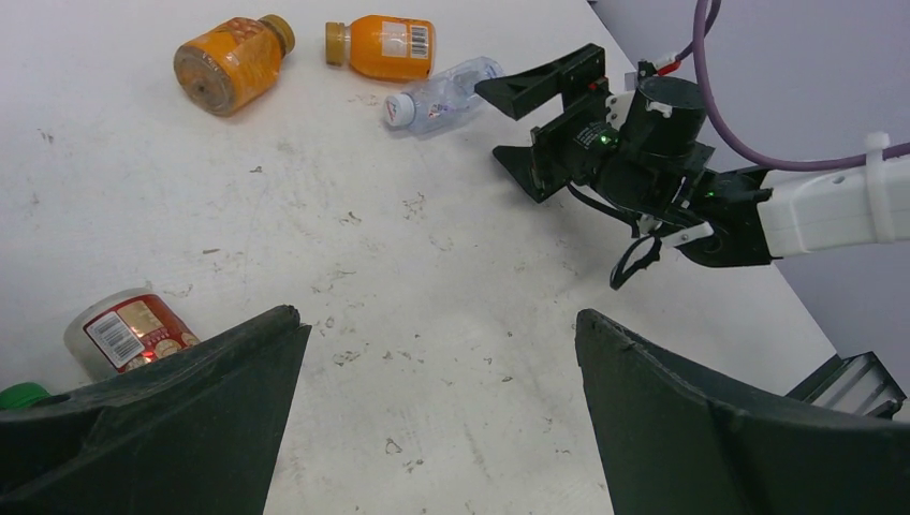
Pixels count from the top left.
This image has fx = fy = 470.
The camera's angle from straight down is 36°.
